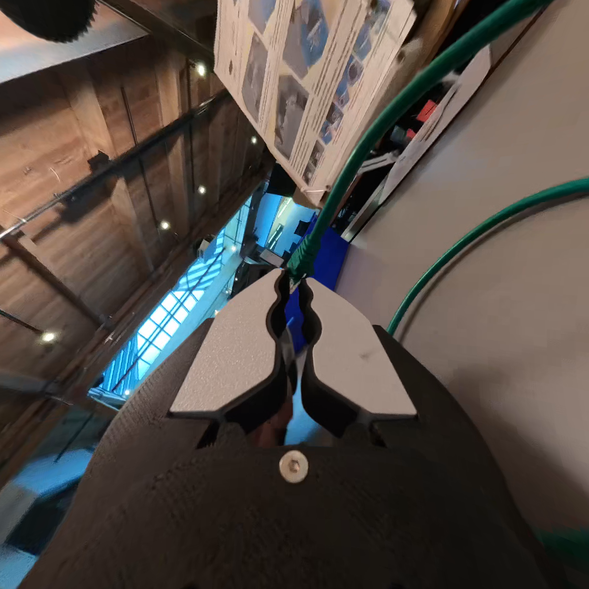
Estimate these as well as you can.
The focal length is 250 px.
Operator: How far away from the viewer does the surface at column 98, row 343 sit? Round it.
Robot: 466 centimeters
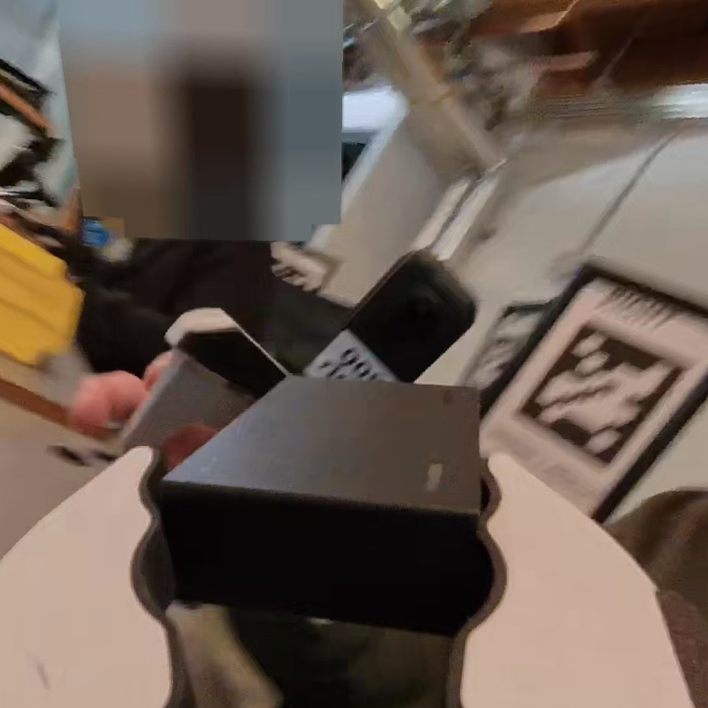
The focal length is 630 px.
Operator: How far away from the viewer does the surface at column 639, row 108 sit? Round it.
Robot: 368 centimeters
